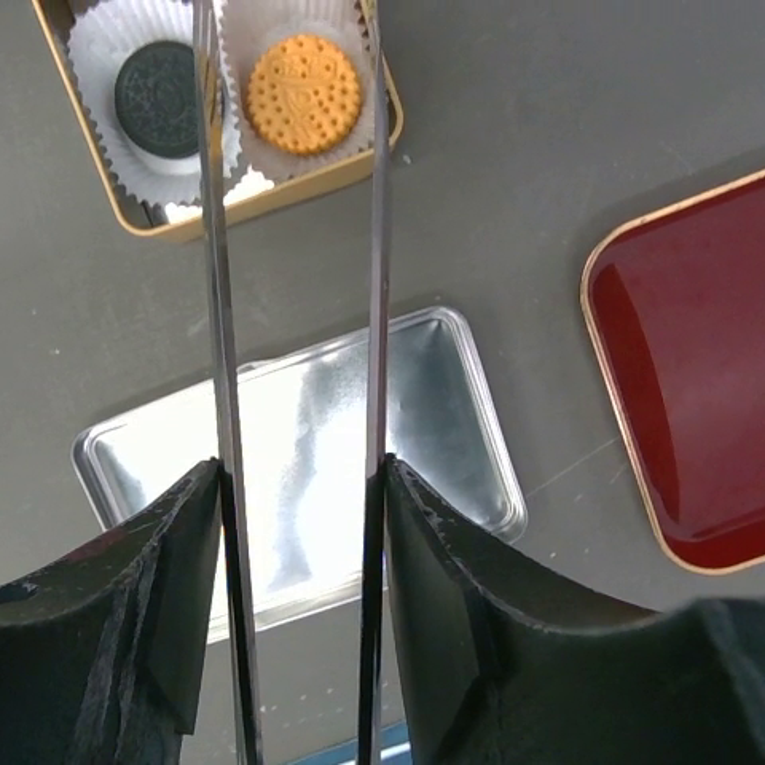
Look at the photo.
After img = np.flipud(img), which side of the dotted orange cookie @ column 303, row 93 is the fluted paper cup on, right or left?
Answer:
left
If the dotted orange cookie @ column 303, row 93's image x-coordinate (increasing rightward) were mistakenly reported using the fluted paper cup's, would the value be too small or too large?
Answer:
too small
In a 180-degree rotated copy of this photo, is the gripper to the left of the black cookie @ column 160, row 96?
Answer:
yes
